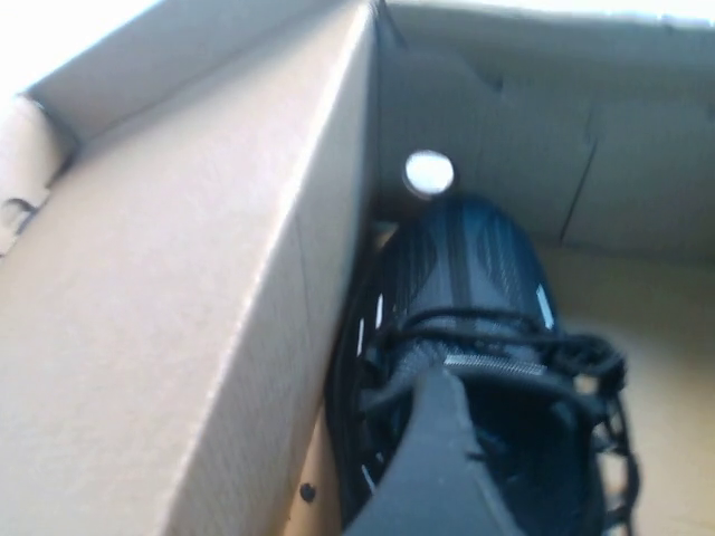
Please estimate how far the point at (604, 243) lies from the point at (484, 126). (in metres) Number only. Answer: 0.097
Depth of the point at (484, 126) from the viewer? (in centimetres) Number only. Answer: 32.2
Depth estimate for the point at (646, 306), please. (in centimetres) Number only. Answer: 34.6
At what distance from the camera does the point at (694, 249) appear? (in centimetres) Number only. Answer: 34.9
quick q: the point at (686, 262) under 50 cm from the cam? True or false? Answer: true
